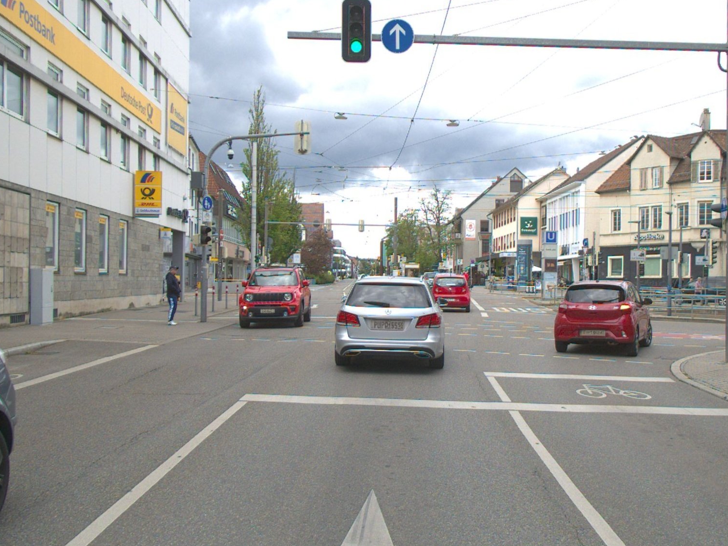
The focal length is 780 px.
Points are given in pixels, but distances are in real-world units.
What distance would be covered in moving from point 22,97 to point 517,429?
1800cm

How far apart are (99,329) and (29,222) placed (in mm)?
3397

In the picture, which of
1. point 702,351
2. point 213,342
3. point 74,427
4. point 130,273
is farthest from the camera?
point 130,273

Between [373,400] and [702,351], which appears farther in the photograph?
[702,351]

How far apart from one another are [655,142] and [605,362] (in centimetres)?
5354

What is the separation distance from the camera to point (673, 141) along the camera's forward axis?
63771 mm

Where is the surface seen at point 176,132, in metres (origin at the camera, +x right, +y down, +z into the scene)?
(-8.89, -6.36, 37.68)

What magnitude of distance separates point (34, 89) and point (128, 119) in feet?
29.0

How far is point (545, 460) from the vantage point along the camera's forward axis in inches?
265

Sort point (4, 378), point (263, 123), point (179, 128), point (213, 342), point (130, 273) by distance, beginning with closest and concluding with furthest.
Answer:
point (4, 378)
point (213, 342)
point (130, 273)
point (179, 128)
point (263, 123)

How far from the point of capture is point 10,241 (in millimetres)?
19984

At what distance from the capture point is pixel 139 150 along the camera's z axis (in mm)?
31691

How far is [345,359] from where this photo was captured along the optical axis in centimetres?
1203

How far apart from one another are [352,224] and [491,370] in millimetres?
55933

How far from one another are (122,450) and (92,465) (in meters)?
0.45

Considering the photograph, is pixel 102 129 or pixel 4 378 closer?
pixel 4 378

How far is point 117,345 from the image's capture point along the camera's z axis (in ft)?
55.4

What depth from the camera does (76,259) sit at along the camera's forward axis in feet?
81.3

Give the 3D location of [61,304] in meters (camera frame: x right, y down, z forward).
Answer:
(-8.97, 0.90, 23.62)

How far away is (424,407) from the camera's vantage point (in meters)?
9.15

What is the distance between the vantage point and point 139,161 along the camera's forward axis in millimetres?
31716

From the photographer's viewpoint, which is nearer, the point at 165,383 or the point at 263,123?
the point at 165,383

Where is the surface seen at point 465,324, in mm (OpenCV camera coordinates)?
(3161, 1519, 24220)
